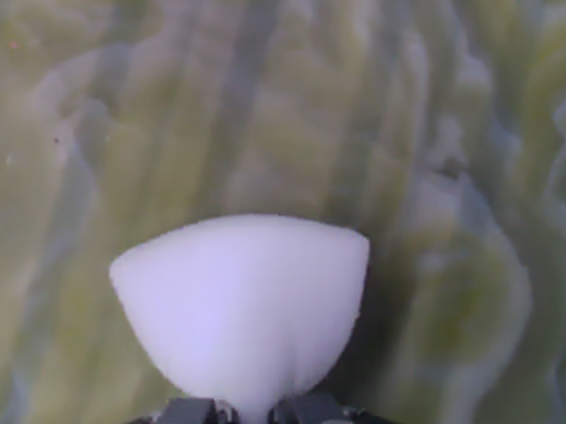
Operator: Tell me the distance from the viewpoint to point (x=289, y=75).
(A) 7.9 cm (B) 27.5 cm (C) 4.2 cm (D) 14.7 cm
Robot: B
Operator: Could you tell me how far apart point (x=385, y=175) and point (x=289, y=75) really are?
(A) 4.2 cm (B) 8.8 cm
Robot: A
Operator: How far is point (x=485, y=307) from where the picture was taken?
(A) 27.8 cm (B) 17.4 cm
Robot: A
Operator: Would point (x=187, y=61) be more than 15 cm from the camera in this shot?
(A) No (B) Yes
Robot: B
